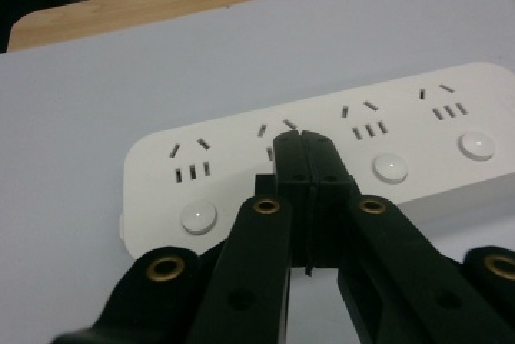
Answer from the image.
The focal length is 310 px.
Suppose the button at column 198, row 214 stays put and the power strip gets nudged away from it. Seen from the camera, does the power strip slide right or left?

Right

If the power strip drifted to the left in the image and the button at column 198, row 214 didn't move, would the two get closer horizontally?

Yes

